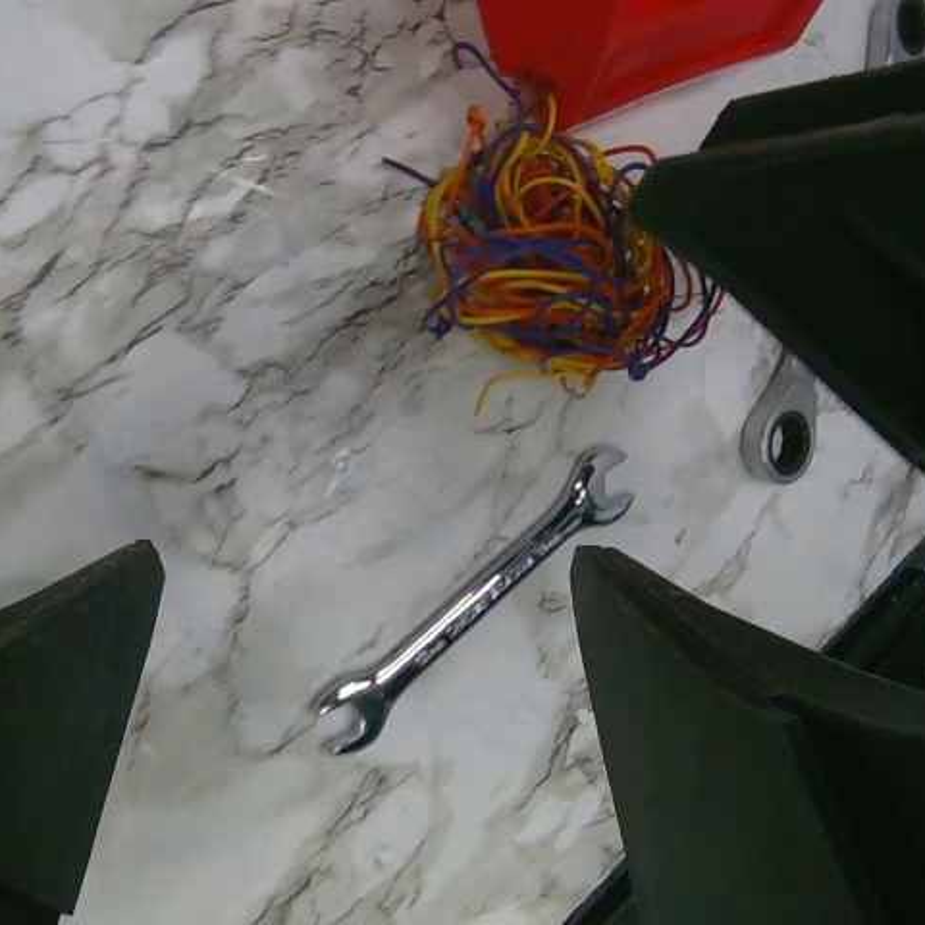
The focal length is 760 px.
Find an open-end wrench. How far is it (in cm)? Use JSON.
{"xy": [369, 692], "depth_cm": 24.7}
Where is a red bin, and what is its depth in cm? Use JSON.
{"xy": [604, 52], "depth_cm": 21.1}
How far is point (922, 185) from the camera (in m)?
0.128
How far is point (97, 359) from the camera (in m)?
0.201
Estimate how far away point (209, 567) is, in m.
0.221
